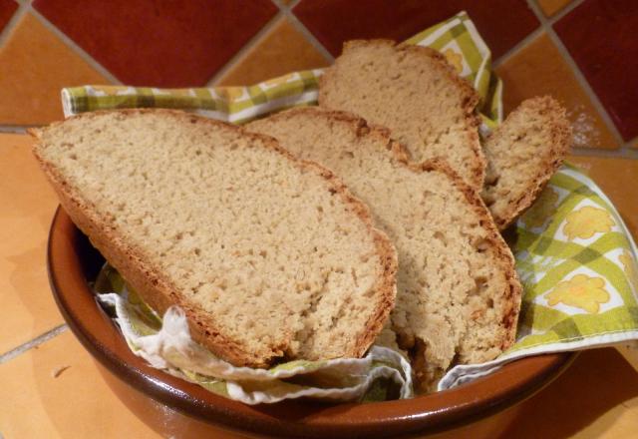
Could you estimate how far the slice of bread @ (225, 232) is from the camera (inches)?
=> The depth is 14.5 in.
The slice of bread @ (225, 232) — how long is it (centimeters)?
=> My estimate is 16.0 cm.
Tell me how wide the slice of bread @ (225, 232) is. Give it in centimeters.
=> I'd say 7.6 cm.
